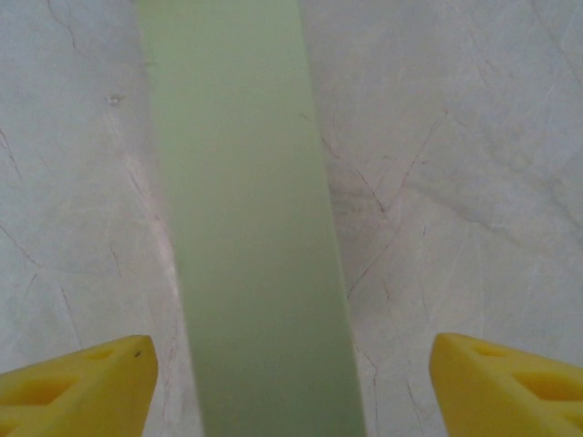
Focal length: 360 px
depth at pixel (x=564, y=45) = 17.2 centimetres
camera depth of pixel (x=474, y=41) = 17.6 centimetres
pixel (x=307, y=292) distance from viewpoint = 8.6 centimetres
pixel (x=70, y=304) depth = 20.4 centimetres
